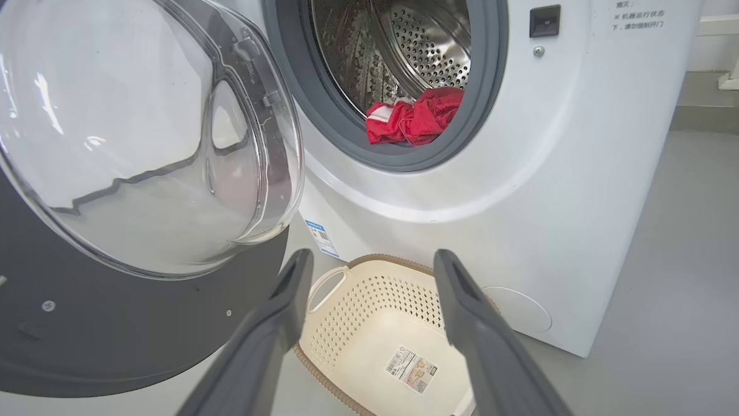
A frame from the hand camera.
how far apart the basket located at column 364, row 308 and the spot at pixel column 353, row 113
I get 14.5 in.
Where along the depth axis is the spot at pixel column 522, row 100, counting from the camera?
That's 11.3 in.
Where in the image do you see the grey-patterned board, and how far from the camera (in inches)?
I don't see any grey-patterned board in this image.
